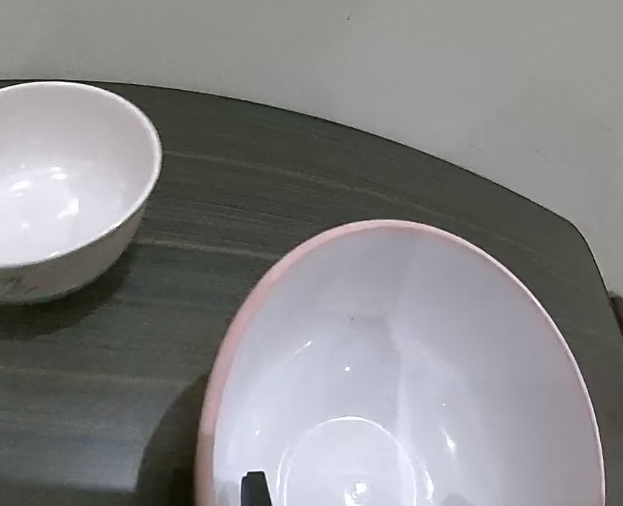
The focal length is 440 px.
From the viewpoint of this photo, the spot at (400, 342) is 185 mm away.
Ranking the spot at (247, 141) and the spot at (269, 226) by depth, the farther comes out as the spot at (247, 141).
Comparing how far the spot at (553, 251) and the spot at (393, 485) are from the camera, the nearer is the spot at (393, 485).
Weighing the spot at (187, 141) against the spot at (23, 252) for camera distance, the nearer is the spot at (23, 252).
